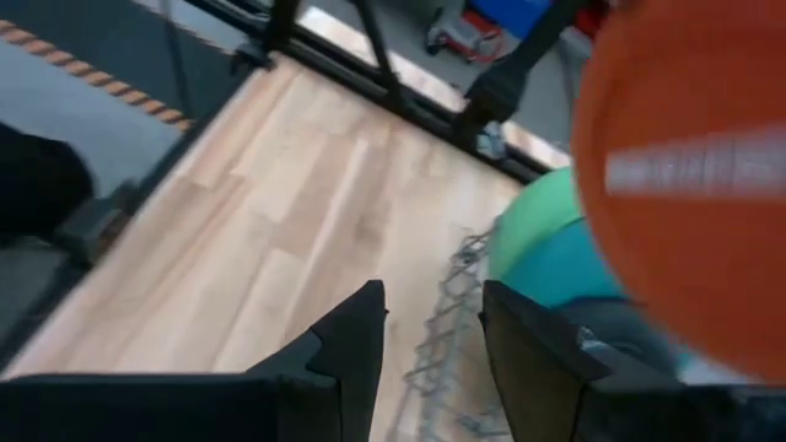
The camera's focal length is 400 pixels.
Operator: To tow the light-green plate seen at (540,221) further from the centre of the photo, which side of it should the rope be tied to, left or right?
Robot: right
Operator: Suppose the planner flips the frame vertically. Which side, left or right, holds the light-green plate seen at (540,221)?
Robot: right
